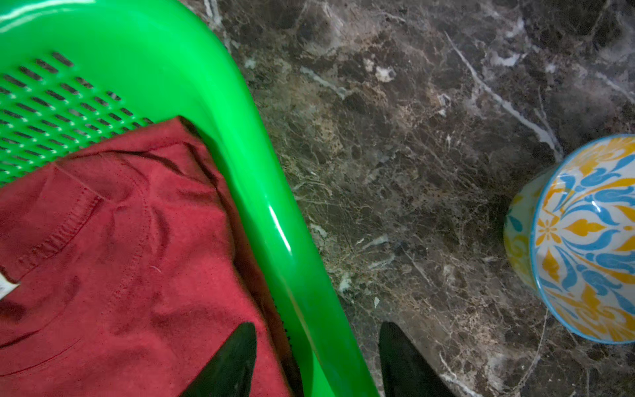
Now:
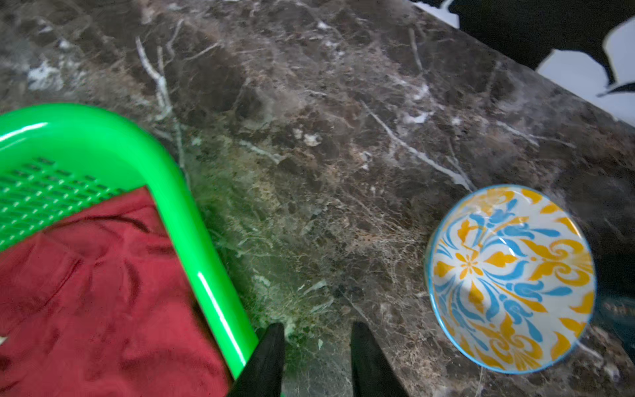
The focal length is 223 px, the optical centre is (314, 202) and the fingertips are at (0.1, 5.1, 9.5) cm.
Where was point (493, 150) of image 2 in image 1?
[587, 106]
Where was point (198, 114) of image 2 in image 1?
[252, 30]
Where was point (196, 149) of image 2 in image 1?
[250, 73]
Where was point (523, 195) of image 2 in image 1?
out of view
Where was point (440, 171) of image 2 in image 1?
[524, 125]
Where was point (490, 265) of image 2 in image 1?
[570, 233]
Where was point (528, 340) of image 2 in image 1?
[619, 312]
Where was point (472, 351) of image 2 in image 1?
[564, 317]
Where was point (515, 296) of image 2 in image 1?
[597, 267]
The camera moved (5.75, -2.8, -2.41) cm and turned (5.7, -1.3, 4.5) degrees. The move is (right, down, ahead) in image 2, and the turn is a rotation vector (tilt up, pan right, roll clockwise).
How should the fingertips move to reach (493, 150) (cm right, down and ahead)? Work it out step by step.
Match in image 1: (587, 106)
Lens distortion: small
Corrected for the turn = (587, 106) rotated by (-5.7, 1.3, -4.5) degrees = (581, 108)
Parallax in x = 581 - 493 = 88 px
Pixels from centre = 581 - 314 = 267 px
Depth = (focal length · move right - pixels from centre · move ahead) / parallax = (223 · 5.75 - 267 · (-2.41)) / 88 = (1282.25 - (-643.47)) / 88 = 1925.72 / 88 = 21.9 cm
Right of the camera ≈ 17.7 cm
Down from the camera ≈ -4.9 cm
Offset = (right, down, depth) - fingertips = (17.7, -4.9, 21.9) - (0.1, 5.1, 9.5) = (17.6, -10.0, 12.4) cm
Between the fingers? no
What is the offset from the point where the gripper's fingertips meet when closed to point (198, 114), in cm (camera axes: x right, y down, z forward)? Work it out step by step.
Match in image 1: (252, 30)
Lens distortion: small
Corrected for the turn = (252, 30) rotated by (-5.7, 1.3, -4.5) degrees = (250, 69)
Parallax in x = 250 - 198 = 52 px
Pixels from centre = 250 - 314 = -64 px
Depth = (focal length · move right - pixels from centre · move ahead) / parallax = (223 · 5.75 - (-64) · (-2.41)) / 52 = (1282.25 - 154.24) / 52 = 1128.01 / 52 = 21.7 cm
Right of the camera ≈ -11.3 cm
Down from the camera ≈ -8.0 cm
Offset = (right, down, depth) - fingertips = (-11.3, -8.0, 21.7) - (0.1, 5.1, 9.5) = (-11.4, -13.1, 12.2) cm
Between the fingers? no
